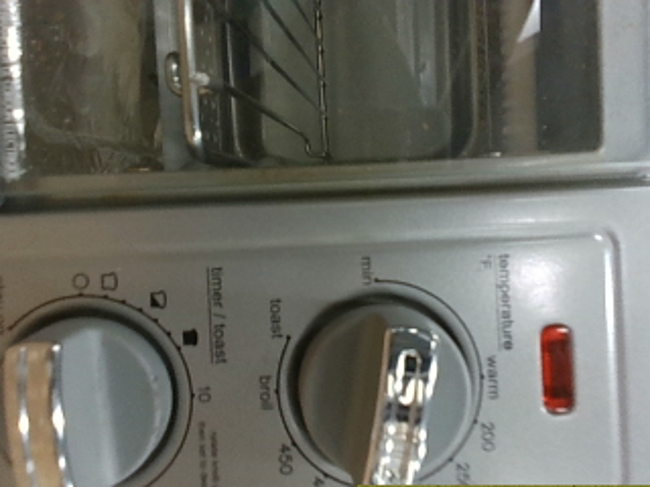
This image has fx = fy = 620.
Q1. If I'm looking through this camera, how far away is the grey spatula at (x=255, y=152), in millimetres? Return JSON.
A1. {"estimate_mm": null}

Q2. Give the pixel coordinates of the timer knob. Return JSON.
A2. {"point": [76, 400]}

